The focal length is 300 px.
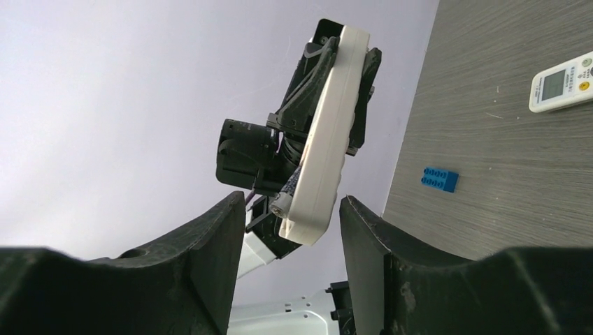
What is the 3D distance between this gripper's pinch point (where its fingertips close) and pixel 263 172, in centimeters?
18.6

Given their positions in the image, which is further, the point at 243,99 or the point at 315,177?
the point at 243,99

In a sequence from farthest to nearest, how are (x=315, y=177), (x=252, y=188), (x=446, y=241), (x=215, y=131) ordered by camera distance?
(x=215, y=131), (x=446, y=241), (x=252, y=188), (x=315, y=177)

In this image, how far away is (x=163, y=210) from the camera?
0.695m

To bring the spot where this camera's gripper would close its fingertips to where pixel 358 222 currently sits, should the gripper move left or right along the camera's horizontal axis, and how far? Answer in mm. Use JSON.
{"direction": "right", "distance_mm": 24}

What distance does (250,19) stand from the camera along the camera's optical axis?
689 millimetres

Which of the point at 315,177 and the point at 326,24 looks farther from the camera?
the point at 326,24

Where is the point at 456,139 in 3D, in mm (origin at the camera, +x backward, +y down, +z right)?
(-496, -47, 262)

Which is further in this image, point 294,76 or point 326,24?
point 326,24

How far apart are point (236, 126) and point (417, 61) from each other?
553 millimetres

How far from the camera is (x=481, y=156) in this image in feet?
1.428

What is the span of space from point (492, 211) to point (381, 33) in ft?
1.721

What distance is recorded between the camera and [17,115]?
630 millimetres

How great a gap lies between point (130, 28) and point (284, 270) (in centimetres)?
65.4

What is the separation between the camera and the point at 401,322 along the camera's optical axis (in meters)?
0.064

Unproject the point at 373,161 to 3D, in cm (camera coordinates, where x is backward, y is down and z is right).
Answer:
(-76.0, -1.8, 19.0)

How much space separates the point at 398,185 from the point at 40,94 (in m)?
0.785

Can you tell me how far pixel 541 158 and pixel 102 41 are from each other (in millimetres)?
805

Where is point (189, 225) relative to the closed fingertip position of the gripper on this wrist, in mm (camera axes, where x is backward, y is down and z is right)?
(46, 3, -34)

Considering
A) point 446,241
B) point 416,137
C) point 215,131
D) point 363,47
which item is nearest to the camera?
point 363,47

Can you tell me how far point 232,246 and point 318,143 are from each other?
7.1 cm

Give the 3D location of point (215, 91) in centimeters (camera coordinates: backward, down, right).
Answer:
(-69.0, -17.8, -18.9)

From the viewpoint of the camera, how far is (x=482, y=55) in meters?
0.484

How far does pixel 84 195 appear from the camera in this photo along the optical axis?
0.666 metres

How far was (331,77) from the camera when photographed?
0.588 ft

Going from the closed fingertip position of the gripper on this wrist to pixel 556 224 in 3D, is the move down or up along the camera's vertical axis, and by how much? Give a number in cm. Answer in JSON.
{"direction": "down", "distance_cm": 4.1}

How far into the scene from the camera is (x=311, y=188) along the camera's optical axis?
146 millimetres
